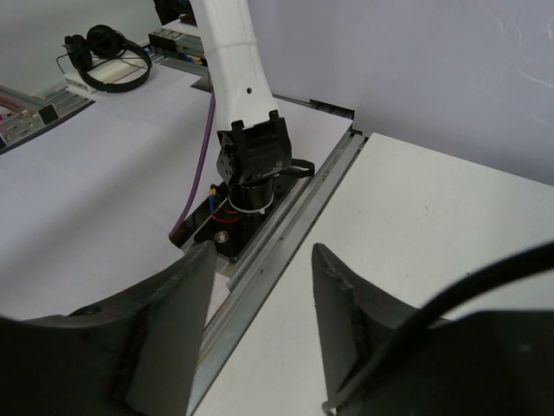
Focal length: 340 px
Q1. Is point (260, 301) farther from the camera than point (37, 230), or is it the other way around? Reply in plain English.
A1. Point (37, 230) is further away.

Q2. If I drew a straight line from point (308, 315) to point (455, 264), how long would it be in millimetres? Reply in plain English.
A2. Looks like 211 mm.

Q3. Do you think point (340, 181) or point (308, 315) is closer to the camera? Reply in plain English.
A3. That's point (308, 315).

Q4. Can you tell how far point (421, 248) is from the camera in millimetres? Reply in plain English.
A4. 459 mm, roughly.

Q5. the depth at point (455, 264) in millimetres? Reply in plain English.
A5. Looks like 442 mm.

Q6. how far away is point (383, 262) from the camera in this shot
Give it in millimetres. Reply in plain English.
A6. It's roughly 444 mm from the lens.

